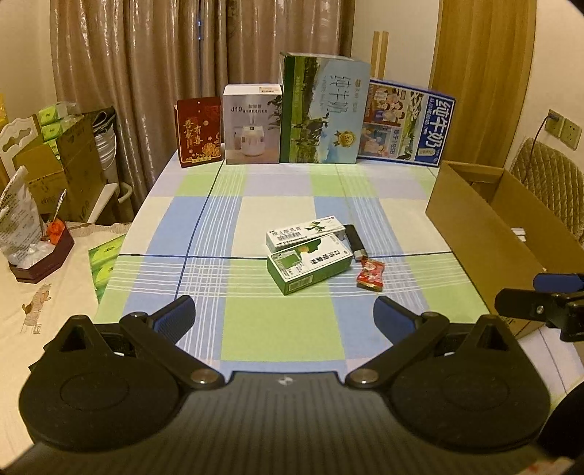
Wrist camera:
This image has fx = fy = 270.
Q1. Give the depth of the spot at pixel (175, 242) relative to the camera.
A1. 43.9 cm

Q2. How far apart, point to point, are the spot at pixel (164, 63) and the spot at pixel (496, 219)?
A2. 160.9 cm

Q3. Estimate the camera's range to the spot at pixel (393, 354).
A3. 6.9 cm

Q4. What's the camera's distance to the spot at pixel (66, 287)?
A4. 63.5 cm

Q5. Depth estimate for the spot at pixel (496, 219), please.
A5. 32.3 cm

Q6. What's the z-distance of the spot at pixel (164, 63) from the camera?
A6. 120.0 cm

